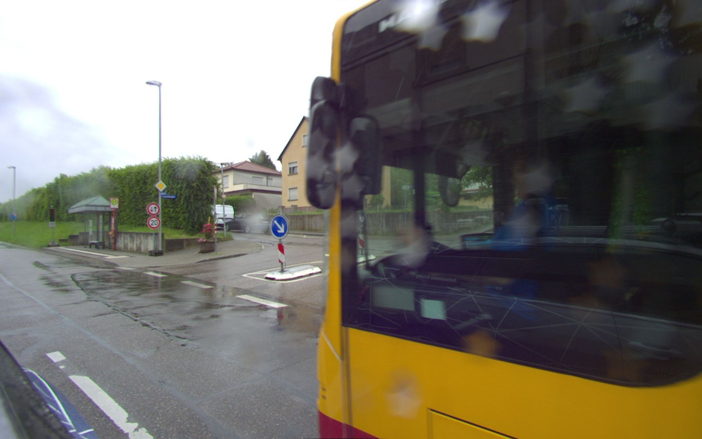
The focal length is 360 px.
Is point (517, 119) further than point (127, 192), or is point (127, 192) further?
point (127, 192)

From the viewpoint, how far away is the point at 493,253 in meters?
12.4

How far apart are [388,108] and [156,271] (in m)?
12.4

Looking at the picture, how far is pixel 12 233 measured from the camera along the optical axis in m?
46.1

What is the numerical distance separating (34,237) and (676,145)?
146 feet

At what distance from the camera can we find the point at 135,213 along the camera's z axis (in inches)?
999

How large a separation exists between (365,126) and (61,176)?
1849 inches

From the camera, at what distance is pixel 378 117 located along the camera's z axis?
5.50 ft

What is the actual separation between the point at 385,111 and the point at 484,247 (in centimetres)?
1367

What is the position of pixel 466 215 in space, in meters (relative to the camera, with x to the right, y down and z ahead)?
(7.95, -0.16, 24.01)

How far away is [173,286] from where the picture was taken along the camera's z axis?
20582 millimetres

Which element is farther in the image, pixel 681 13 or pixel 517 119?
pixel 517 119

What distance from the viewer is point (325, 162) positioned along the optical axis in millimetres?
36060

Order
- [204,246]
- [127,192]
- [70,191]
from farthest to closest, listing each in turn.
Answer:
[70,191] → [127,192] → [204,246]

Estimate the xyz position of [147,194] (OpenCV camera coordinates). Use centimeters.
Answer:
(-1262, -149, 2328)

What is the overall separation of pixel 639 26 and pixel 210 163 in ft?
70.4

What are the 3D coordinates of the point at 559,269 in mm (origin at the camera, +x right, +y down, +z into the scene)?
(4584, 1064, 7817)

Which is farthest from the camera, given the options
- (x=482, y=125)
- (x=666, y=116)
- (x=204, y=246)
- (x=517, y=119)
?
(x=204, y=246)

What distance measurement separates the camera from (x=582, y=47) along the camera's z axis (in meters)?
1.19

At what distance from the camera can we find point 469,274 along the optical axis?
924 cm

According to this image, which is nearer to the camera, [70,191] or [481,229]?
[481,229]

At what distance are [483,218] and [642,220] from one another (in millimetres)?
26358

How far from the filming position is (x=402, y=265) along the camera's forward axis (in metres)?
10.7
